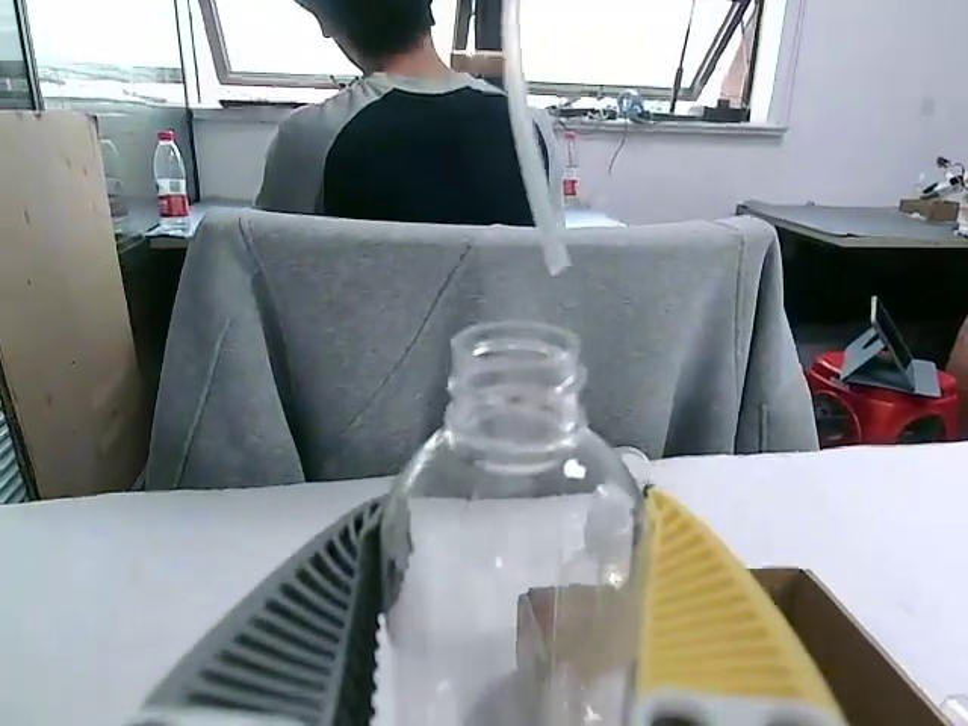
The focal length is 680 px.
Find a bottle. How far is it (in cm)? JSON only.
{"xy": [170, 167], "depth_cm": 142.0}
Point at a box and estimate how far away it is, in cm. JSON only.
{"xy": [874, 694], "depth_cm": 29.6}
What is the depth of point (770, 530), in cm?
45.7
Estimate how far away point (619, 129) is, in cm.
213.0
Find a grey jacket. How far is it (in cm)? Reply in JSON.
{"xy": [313, 324], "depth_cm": 51.8}
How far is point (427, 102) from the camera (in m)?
0.798
